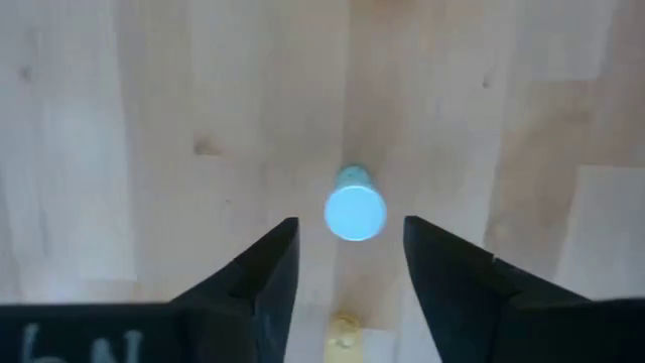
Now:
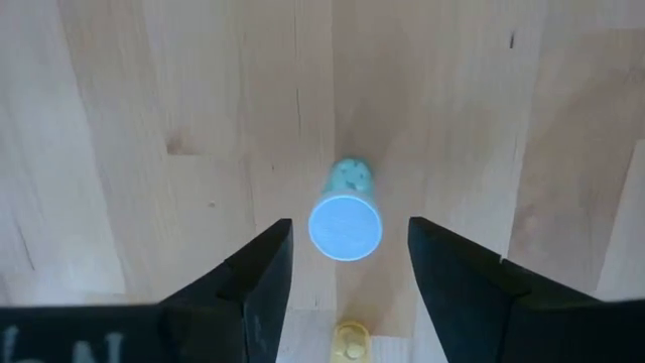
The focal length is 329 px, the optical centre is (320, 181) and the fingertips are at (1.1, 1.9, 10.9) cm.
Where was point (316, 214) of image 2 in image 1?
[333, 200]
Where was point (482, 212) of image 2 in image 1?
[461, 218]
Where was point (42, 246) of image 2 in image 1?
[62, 233]
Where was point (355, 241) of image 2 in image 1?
[362, 224]
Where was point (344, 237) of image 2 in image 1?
[354, 220]
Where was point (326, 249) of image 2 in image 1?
[337, 230]
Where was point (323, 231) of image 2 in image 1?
[337, 214]
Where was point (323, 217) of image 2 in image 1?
[338, 203]
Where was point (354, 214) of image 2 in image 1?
[363, 203]
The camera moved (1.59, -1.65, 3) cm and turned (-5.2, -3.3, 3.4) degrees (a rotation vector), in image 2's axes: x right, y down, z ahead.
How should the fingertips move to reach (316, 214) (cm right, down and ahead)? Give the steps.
Match in image 1: (333, 200)
Lens distortion: small
Without the rotation = (333, 200) rotated by (5.2, 3.3, -3.4) degrees = (352, 169)
Parallax in y = 169 − 214 = -45 px
Pixels from centre = 169 − 181 = -12 px
Depth = (focal length × move down − pixels from centre × move ahead) ÷ parallax = (329 × (-1.65) − (-12) × 3) ÷ (-45) = (-542.85 − (-36)) ÷ (-45) = -506.85 ÷ (-45) = 11.3 cm
Right of the camera = (x − centre x) × depth ÷ focal length = (316 − 320) × 11.3 ÷ 329 = -0.1 cm
Down from the camera = (y − centre y) × depth ÷ focal length = (214 − 181) × 11.3 ÷ 329 = 1.1 cm
Offset = (right, down, depth) − fingertips = (-0.1, 1.1, 11.3) − (1.1, 1.9, 10.9) = (-1.2, -0.8, 0.4) cm
Between the fingers? maybe
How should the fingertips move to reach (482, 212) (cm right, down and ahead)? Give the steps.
Match in image 1: (461, 218)
Lens distortion: small
Without the rotation = (461, 218) rotated by (5.2, 3.3, -3.4) degrees = (484, 179)
Parallax in y = 179 − 212 = -33 px
Pixels from centre = 179 − 181 = -2 px
Depth = (focal length × move down − pixels from centre × move ahead) ÷ parallax = (329 × (-1.65) − (-2) × 3) ÷ (-33) = (-542.85 − (-6)) ÷ (-33) = -536.85 ÷ (-33) = 16.3 cm
Right of the camera = (x − centre x) × depth ÷ focal length = (482 − 320) × 16.3 ÷ 329 = 8.0 cm
Down from the camera = (y − centre y) × depth ÷ focal length = (212 − 181) × 16.3 ÷ 329 = 1.5 cm
Offset = (right, down, depth) − fingertips = (8.0, 1.5, 16.3) − (1.1, 1.9, 10.9) = (6.9, -0.4, 5.4) cm
Between the fingers? no
